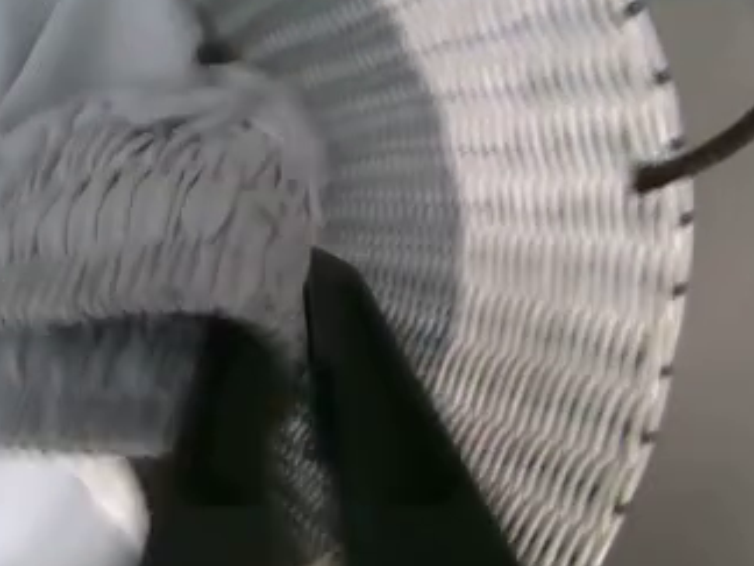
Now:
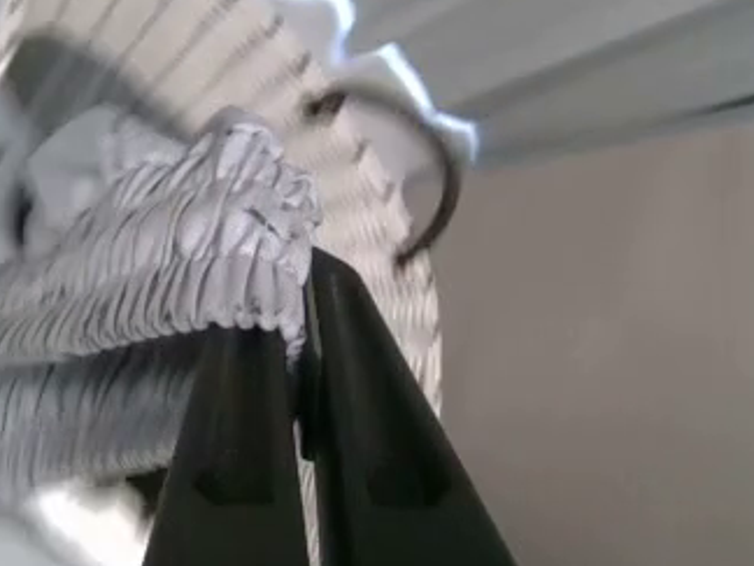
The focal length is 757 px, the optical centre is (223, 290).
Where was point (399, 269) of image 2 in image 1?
[635, 196]
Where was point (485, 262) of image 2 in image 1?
hidden
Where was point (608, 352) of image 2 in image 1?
out of view
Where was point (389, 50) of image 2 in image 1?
out of view
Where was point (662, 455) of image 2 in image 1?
out of view
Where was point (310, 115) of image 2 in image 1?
out of view
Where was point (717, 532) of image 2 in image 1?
out of view
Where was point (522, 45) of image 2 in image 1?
out of view
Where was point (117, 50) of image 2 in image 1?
out of view
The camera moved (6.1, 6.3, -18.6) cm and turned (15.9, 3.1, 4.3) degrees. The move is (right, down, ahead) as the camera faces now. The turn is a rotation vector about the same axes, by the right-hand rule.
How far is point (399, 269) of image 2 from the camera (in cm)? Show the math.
Same point in image 1: (635, 196)
Lens distortion: small
Corrected for the turn = (635, 196) rotated by (-15.9, -3.1, -4.3) degrees = (583, 379)
Disparity in x = 583 - 399 = 184 px
Pixels from centre = 583 - 223 = 360 px
Depth = (focal length · move right - pixels from centre · move ahead) / disparity = (757 · 6.1 - 360 · (-18.6)) / 184 = (4617.7 - (-6696)) / 184 = 11313.7 / 184 = 61.5 cm
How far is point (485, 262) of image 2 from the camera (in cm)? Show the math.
Same point in image 1: hidden, so can't triangulate
Estimated depth ≈ 121.8 cm
